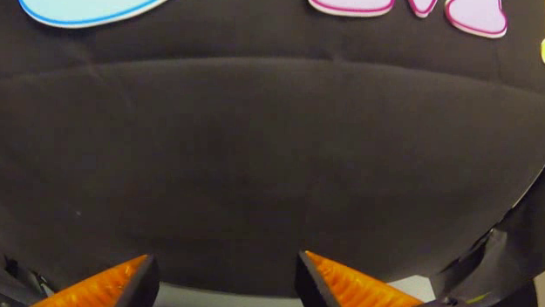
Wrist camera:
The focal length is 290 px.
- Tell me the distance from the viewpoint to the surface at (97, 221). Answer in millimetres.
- 499 mm.
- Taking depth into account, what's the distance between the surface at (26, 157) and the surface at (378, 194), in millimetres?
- 656 mm.
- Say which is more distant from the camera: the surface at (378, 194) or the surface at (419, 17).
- The surface at (378, 194).
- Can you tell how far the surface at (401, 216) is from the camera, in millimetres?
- 548 mm.
